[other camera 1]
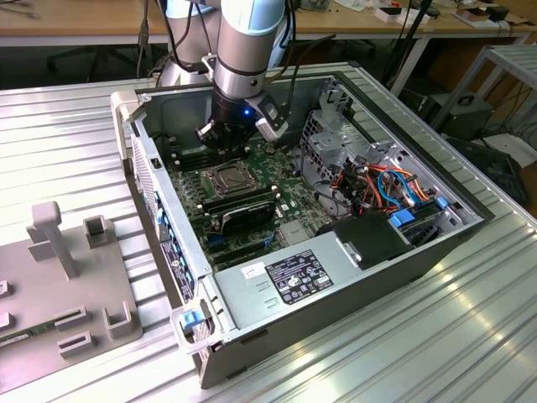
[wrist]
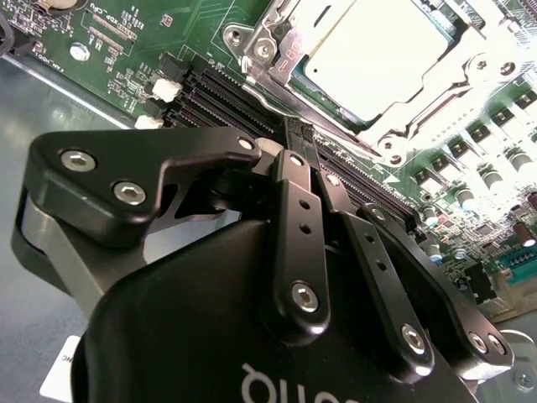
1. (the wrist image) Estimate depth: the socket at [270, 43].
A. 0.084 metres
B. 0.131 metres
B. 0.131 metres
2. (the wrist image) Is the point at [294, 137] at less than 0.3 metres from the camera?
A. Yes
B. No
A. Yes
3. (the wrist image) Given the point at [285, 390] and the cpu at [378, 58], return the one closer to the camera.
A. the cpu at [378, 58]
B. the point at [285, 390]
B. the point at [285, 390]
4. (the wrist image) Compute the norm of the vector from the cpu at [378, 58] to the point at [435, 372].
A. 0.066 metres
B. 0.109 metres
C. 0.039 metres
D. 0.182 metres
B. 0.109 metres
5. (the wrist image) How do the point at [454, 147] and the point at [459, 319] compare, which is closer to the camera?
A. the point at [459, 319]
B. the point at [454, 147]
A. the point at [459, 319]
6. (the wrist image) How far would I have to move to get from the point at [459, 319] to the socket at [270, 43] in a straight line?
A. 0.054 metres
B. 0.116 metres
B. 0.116 metres
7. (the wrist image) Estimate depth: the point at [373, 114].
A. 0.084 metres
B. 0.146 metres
B. 0.146 metres
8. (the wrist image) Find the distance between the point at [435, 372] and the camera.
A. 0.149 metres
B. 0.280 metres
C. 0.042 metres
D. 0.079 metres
D. 0.079 metres
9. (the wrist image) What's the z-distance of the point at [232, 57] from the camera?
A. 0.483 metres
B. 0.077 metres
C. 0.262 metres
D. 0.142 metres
D. 0.142 metres
